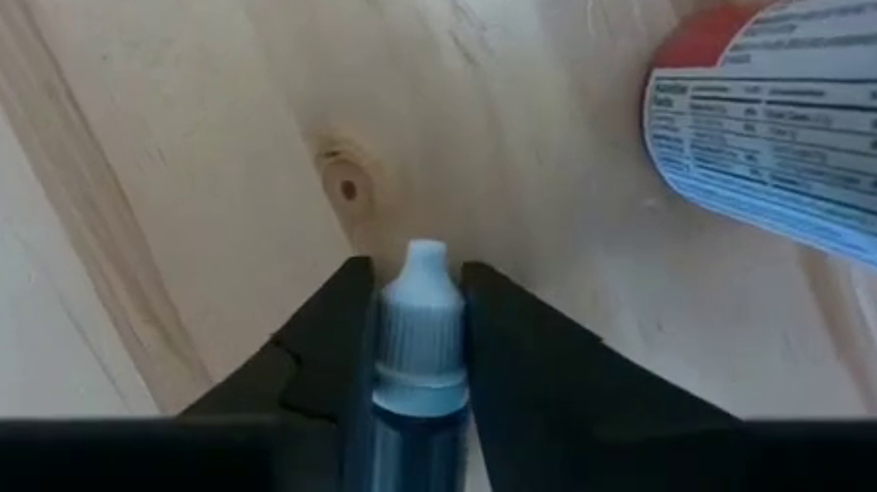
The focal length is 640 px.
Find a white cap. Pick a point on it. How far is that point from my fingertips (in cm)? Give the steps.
Where the fingertips would meet: pixel (417, 287), depth ≈ 11.0 cm
White cap: pixel (420, 365), depth ≈ 9.2 cm
Ahead = object depth - fingertip depth = 9.2 - 11.0 = -1.8 cm
Right of the fingertips ≈ -0.1 cm
Down from the fingertips ≈ 0.8 cm
Distance = √(ahead² + right² + down²) = √((-1.8)² + (-0.1)² + 0.8²) = 2.0 cm
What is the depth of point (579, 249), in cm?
10.7
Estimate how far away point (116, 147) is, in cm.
10.4
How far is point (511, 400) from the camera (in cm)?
7.7
